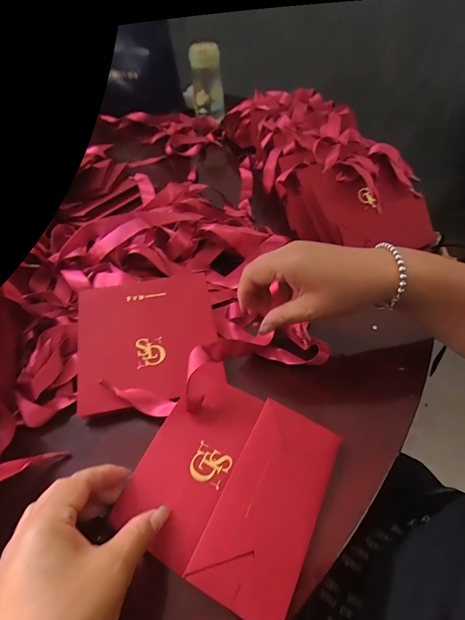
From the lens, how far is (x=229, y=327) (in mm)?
374

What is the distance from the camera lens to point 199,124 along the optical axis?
2.597 ft

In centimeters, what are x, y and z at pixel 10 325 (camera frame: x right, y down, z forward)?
(-22.8, 1.5, 34.4)

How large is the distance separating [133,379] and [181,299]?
0.103 m

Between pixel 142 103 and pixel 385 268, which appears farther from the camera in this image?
pixel 142 103

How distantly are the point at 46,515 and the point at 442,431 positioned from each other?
136.6cm

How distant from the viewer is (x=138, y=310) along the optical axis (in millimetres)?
361

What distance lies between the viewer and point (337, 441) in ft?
0.922

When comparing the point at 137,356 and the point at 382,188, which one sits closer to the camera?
the point at 137,356

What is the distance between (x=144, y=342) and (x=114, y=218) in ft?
0.580

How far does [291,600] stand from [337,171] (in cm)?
45.3

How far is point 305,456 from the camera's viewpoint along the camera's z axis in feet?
0.885

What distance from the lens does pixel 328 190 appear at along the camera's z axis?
17.75 inches

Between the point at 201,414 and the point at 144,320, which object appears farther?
the point at 144,320

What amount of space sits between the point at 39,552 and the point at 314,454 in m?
0.194

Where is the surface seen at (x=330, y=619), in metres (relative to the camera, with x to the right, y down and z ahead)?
(0.087, 0.275, 0.298)

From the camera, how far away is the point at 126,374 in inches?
12.77

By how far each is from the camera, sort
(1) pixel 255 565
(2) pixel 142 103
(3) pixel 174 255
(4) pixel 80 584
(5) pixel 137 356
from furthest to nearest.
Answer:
(2) pixel 142 103, (3) pixel 174 255, (5) pixel 137 356, (1) pixel 255 565, (4) pixel 80 584

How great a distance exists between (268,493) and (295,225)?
14.35 inches

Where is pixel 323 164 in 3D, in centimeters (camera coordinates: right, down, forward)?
(13.0, -20.9, 48.3)

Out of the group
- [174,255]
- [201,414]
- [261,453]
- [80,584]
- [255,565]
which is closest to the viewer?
[80,584]

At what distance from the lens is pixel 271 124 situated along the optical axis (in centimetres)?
55.9

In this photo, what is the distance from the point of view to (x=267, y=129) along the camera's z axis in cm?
56.1
